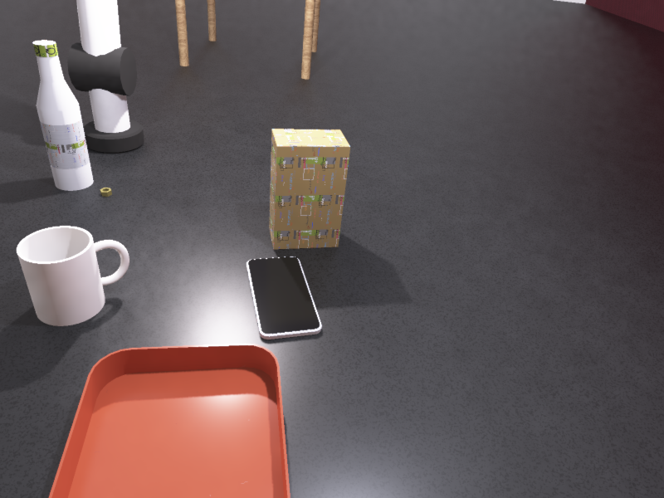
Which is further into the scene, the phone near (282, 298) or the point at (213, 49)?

the point at (213, 49)

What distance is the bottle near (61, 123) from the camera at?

about 775 millimeters

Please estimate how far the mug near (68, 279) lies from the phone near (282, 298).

about 250 millimeters

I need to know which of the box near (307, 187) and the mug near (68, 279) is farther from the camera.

the box

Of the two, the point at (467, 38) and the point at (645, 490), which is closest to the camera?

the point at (645, 490)

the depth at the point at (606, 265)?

about 804 millimeters

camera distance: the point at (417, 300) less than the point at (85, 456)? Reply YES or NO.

NO

